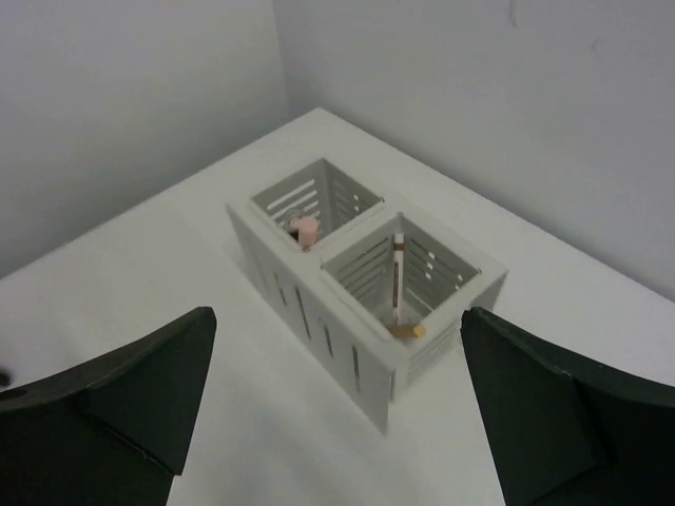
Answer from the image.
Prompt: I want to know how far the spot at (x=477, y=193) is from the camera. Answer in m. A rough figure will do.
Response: 0.52 m

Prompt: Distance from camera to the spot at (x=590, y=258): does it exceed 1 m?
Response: no

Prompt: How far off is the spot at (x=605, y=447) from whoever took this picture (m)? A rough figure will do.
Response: 0.07 m

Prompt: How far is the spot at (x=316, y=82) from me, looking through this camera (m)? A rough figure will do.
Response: 0.64 m

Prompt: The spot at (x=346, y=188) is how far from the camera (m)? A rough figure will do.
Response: 0.35 m

